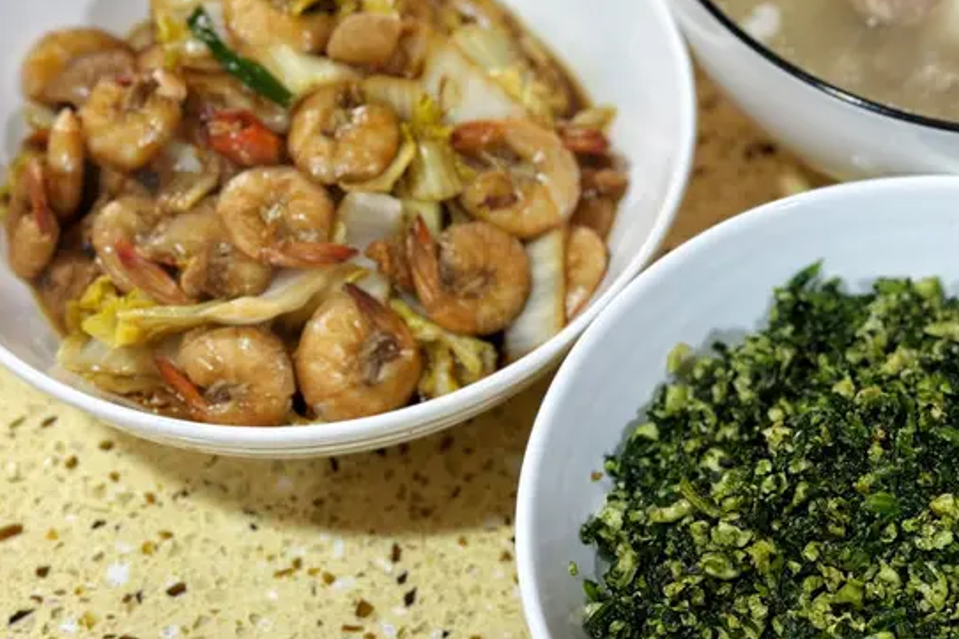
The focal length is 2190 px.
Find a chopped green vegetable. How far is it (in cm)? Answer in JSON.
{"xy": [237, 62], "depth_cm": 54.0}
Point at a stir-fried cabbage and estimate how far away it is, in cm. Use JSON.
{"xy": [190, 317], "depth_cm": 50.6}
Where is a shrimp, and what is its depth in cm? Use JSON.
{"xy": [232, 376], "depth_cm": 49.9}
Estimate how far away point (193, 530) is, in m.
0.532
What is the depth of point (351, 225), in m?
0.523
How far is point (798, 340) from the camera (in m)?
0.513
